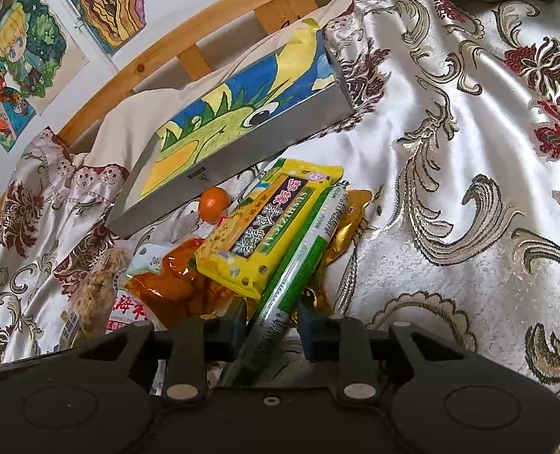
- Judge whether point 363,196 lies more than 0.3 m away from the camera. Write 1 for yes and 0 for no.
- 0
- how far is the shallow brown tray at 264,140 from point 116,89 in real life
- not in view
- At which pixel can you see the long green stick pack, and how far away, in metres?
- 301,260, 0.145 m
